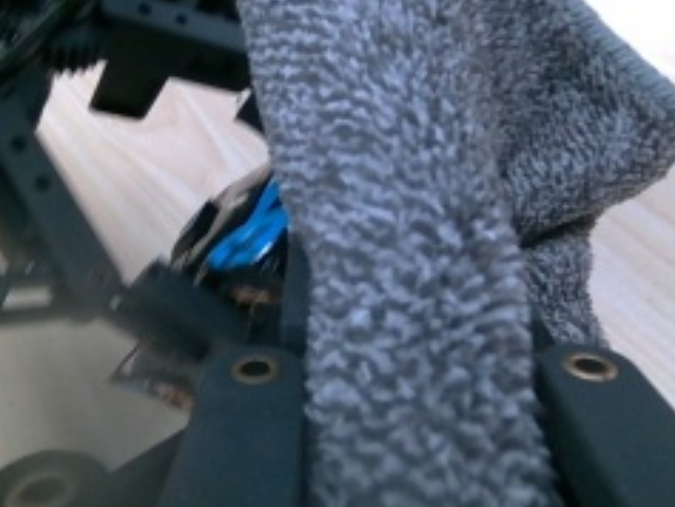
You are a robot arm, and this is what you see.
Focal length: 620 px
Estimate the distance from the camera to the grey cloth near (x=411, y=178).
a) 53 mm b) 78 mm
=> b
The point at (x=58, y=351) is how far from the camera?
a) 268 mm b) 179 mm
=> a
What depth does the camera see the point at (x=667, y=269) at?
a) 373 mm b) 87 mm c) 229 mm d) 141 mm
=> c
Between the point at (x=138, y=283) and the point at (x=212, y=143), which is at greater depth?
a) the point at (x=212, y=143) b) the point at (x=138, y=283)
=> a
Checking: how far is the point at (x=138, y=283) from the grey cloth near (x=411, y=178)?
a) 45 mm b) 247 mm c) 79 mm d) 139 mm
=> c
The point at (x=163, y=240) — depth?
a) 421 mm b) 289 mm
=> b
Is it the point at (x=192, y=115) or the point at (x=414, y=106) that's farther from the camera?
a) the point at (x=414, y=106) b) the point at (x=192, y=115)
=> b
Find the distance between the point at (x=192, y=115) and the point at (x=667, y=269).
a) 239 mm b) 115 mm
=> a
